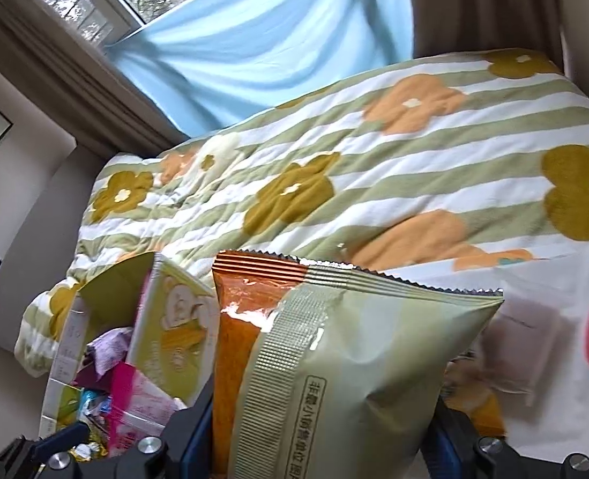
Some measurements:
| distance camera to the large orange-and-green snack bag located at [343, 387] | 70 millimetres |
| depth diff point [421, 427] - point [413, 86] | -769 millimetres |
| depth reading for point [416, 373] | 73 millimetres |
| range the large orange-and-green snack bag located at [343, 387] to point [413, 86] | 974 millimetres |
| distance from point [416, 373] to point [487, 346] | 189 millimetres |
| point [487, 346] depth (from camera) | 212 millimetres |
